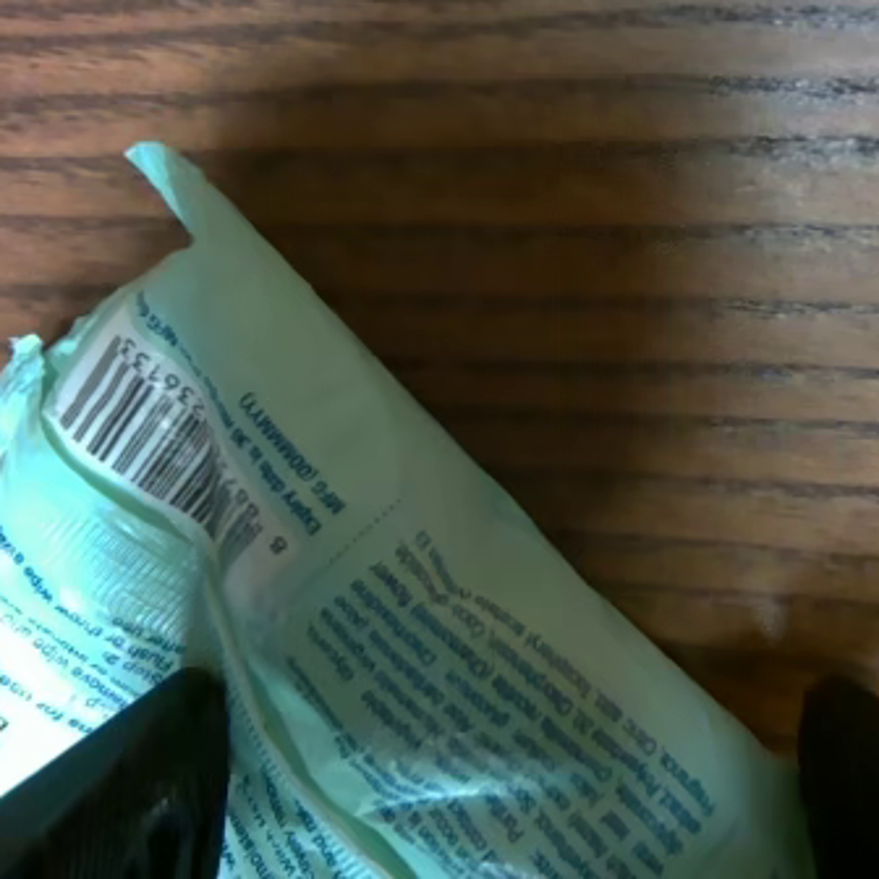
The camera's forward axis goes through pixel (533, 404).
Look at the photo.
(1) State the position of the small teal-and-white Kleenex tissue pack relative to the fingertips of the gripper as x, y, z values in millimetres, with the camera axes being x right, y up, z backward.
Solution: [-29, 25, 16]
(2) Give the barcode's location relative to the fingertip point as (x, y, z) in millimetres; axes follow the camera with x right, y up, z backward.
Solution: [-38, 33, 15]
